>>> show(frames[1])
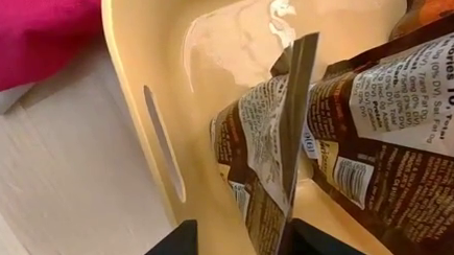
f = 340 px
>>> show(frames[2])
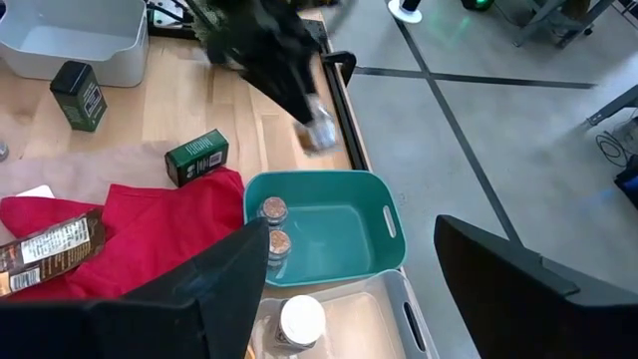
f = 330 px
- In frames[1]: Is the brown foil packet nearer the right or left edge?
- Right.
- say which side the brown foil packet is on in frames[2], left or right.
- Left.
